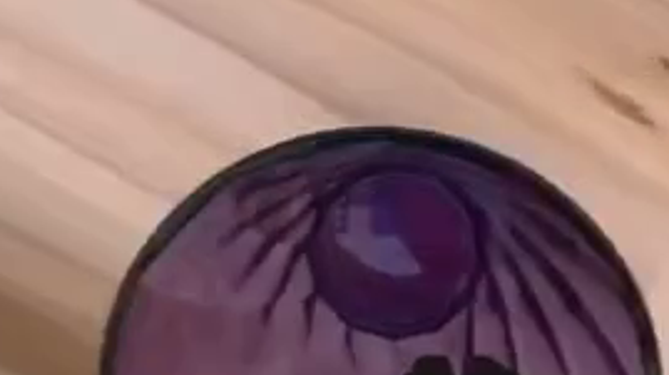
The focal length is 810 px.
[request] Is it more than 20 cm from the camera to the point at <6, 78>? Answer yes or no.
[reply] Yes.
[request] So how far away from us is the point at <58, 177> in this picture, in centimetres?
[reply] 30
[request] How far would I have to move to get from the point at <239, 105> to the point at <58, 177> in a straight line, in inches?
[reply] 3
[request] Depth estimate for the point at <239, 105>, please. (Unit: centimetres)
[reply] 29
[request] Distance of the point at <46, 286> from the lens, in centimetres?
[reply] 30
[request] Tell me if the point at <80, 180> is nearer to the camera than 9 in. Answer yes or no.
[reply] No.
